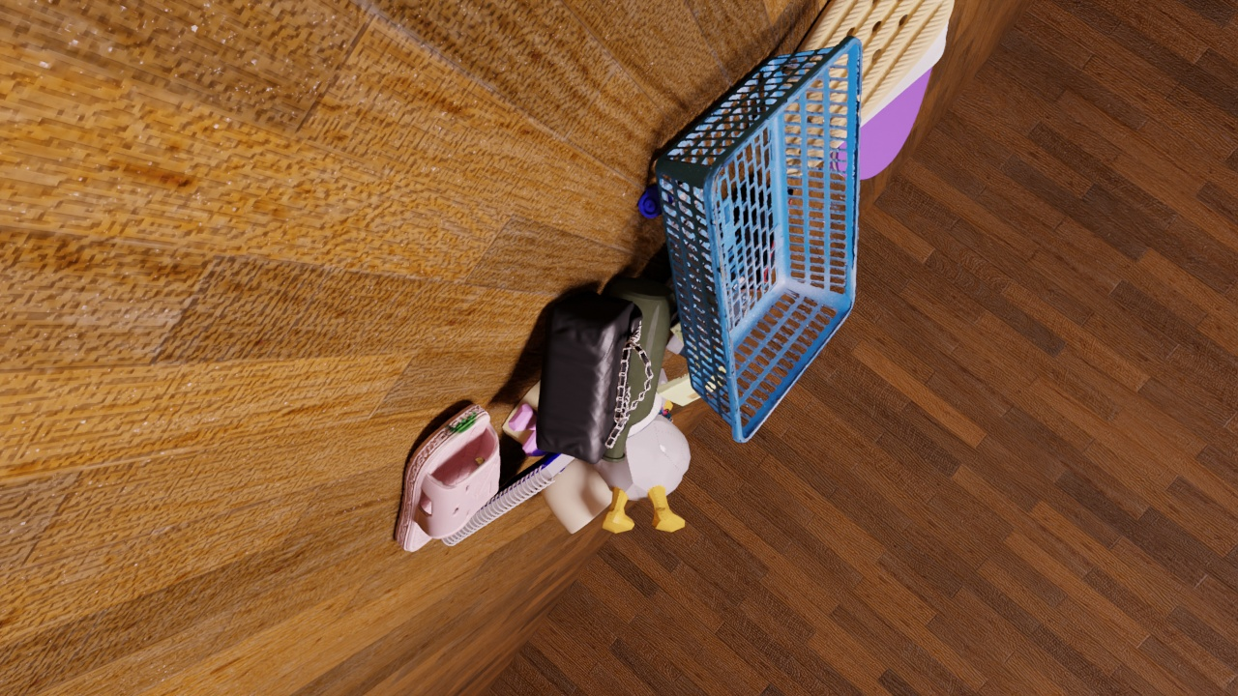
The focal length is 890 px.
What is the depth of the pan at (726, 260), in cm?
113.4
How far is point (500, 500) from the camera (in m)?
1.061
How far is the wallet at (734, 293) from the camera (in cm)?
126.7
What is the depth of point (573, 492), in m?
1.309
